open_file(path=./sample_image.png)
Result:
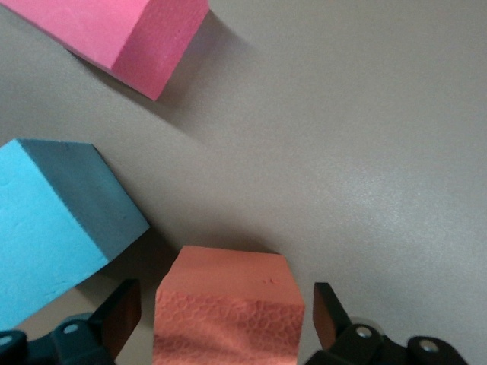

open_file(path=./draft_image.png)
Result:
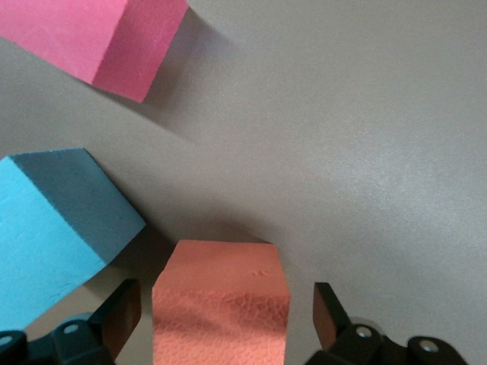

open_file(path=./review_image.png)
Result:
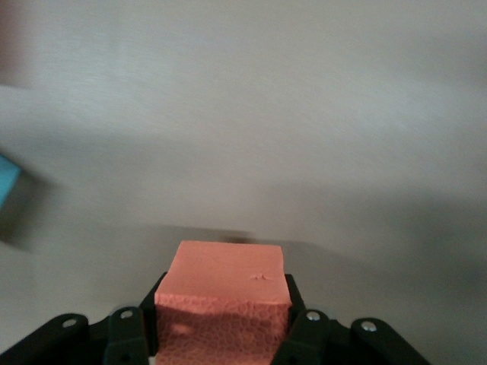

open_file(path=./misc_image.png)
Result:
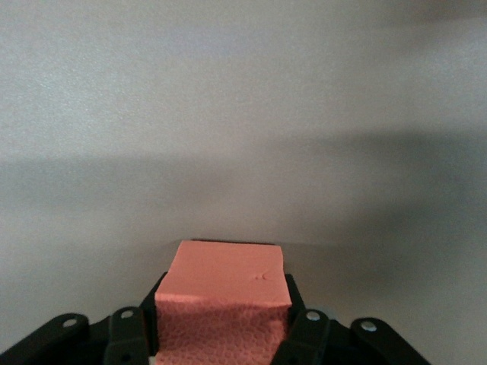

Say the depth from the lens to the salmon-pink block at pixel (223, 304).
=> 122mm
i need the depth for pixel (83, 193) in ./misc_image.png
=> 177mm
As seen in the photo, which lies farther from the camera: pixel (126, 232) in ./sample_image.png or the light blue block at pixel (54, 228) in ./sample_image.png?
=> pixel (126, 232) in ./sample_image.png
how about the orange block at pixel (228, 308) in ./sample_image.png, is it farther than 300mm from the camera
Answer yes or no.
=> no
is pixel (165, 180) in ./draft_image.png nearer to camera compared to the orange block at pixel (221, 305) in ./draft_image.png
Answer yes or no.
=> no
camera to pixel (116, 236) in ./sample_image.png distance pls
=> 133mm
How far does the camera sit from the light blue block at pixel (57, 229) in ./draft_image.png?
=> 122mm
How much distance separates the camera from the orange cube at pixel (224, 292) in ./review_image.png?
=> 128mm
